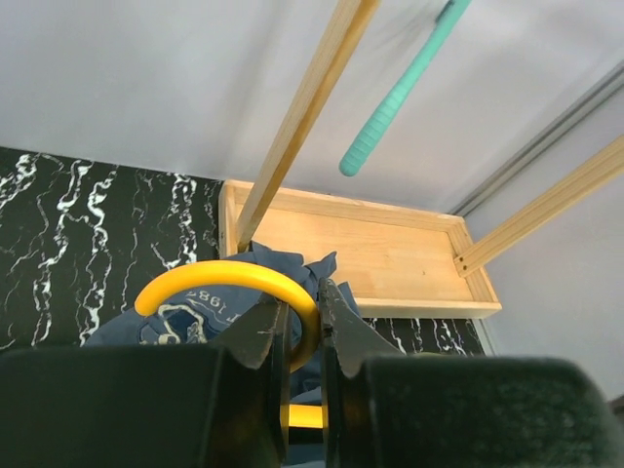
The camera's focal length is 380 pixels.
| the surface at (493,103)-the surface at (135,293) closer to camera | the surface at (135,293) |
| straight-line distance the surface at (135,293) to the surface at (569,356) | 77 cm |
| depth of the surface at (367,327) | 10 cm |
